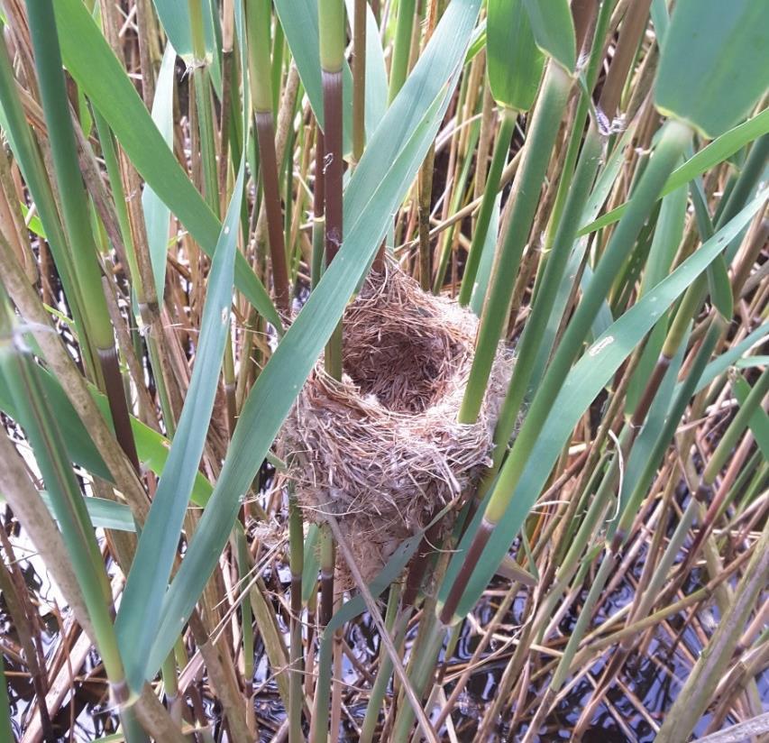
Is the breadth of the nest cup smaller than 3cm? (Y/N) N
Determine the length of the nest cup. 10.9cm end to end.
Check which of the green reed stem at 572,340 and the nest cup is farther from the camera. It would be the nest cup.
